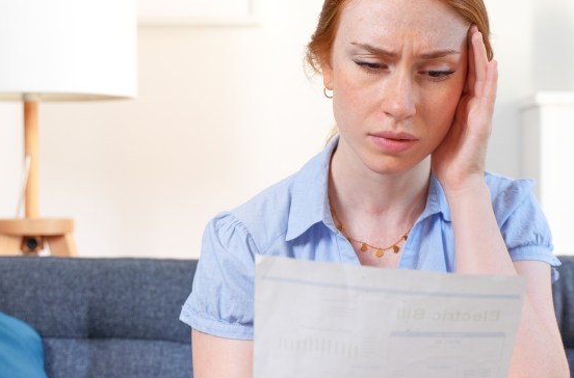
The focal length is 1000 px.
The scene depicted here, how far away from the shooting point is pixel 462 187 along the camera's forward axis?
1312 mm

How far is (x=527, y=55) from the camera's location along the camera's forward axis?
3096 mm

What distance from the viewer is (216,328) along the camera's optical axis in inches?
49.8

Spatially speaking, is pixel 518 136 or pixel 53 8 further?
pixel 518 136

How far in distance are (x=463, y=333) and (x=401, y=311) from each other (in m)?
0.07

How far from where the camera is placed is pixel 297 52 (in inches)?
121

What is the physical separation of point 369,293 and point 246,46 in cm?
225

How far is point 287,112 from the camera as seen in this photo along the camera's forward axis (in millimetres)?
3101

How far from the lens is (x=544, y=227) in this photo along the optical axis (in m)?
1.37

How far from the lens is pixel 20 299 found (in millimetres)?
1833

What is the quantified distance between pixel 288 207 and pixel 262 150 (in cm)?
172

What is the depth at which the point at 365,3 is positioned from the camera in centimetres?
128

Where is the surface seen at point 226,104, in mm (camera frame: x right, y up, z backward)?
(-189, 263, -3098)

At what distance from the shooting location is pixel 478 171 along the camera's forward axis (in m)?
1.32

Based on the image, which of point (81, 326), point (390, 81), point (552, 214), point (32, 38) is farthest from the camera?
point (552, 214)

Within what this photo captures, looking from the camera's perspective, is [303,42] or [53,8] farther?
[303,42]

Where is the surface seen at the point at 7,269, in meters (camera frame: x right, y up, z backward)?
(-0.52, -0.15, -1.86)

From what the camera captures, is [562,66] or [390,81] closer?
[390,81]

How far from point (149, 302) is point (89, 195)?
4.39ft

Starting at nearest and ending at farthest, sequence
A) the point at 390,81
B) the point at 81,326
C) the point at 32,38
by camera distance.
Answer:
the point at 390,81 → the point at 81,326 → the point at 32,38

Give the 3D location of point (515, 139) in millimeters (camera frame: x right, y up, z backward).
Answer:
(710, 154, -3097)

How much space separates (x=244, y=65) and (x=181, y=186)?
1.39 ft

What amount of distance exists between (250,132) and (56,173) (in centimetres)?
61
